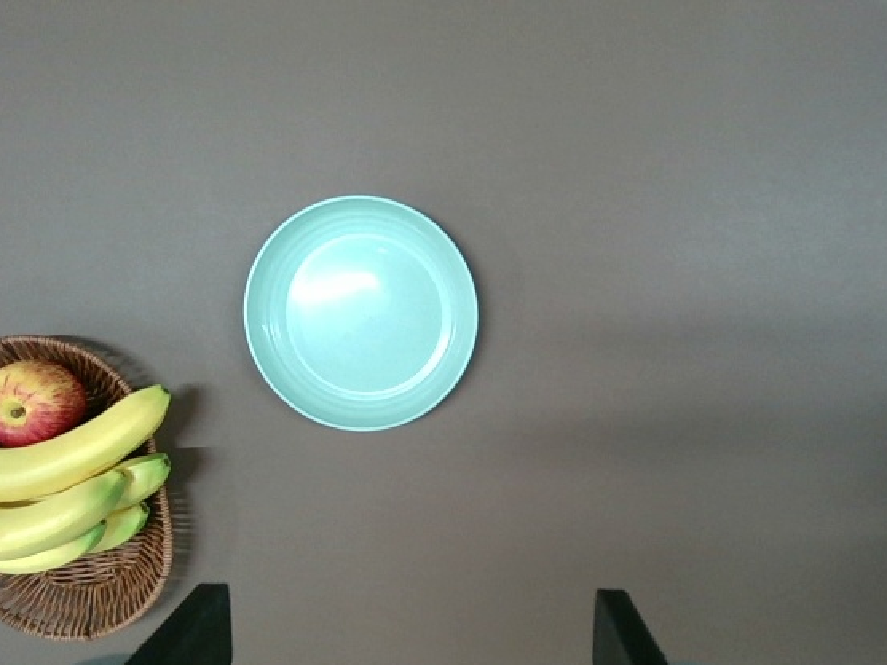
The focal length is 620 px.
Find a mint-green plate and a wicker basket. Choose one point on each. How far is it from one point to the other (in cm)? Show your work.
Mint-green plate: pixel (361, 295), depth ≈ 53.9 cm
Wicker basket: pixel (88, 598), depth ≈ 57.5 cm
Difference in the image plane ≈ 38.2 cm
Depth difference = 57.5 - 53.9 = 3.6 cm
Total distance = √(difference in the image plane² + depth difference²) = √(38.2² + 3.6²) = 38.4 cm
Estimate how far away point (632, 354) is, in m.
0.553
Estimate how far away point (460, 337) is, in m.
0.533
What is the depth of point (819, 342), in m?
0.552
